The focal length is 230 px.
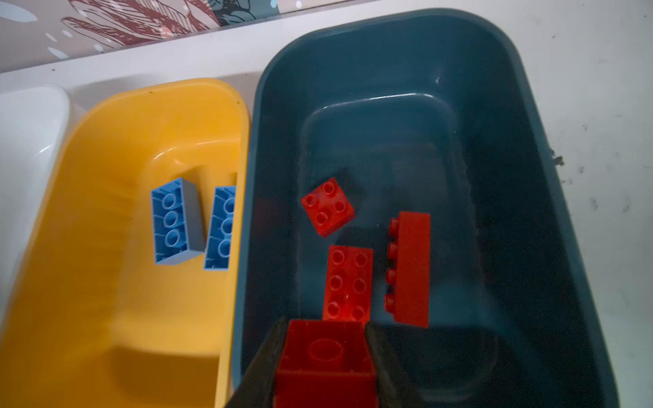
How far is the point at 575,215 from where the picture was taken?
163mm

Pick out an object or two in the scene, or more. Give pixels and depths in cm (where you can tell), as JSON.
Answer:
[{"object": "teal tub", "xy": [389, 70], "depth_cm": 18.5}, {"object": "long red brick", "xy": [411, 269], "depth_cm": 14.2}, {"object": "loose red square", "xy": [328, 206], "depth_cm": 17.5}, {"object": "held red brick", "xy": [324, 360]}, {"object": "six-stud red brick", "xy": [348, 282], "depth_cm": 15.8}]

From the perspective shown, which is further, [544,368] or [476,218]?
[476,218]

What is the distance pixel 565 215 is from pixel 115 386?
0.323 metres

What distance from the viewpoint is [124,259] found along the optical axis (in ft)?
0.700

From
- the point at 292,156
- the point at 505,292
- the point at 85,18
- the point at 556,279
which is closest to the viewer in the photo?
the point at 556,279

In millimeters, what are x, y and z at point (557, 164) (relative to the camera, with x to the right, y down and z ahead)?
(176, -25, 173)

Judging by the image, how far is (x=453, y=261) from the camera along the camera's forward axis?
0.166m

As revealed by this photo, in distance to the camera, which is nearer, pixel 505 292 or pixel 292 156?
pixel 505 292

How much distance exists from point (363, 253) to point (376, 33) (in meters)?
0.144

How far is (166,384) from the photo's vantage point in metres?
0.181

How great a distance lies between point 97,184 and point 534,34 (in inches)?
16.04

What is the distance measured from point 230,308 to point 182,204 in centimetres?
11.1

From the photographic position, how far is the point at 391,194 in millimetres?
187

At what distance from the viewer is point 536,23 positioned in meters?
0.207

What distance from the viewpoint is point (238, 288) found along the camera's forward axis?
0.412 ft

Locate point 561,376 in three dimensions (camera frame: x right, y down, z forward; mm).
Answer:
(107, 75, 104)

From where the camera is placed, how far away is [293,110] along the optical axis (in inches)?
7.64
